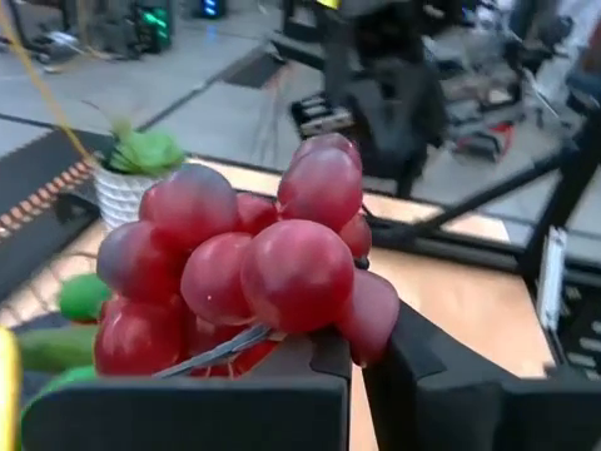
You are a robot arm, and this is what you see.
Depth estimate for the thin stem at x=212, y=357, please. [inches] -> Its depth is about 3.8 inches.
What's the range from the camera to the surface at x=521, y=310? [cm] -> 61.3 centimeters or so.
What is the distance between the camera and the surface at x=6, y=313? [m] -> 0.510 meters.
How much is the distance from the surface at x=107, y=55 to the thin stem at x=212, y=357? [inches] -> About 192.9 inches, straight-line.
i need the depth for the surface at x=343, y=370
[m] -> I'd estimate 0.062 meters.
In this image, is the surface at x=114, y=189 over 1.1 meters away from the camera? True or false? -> false
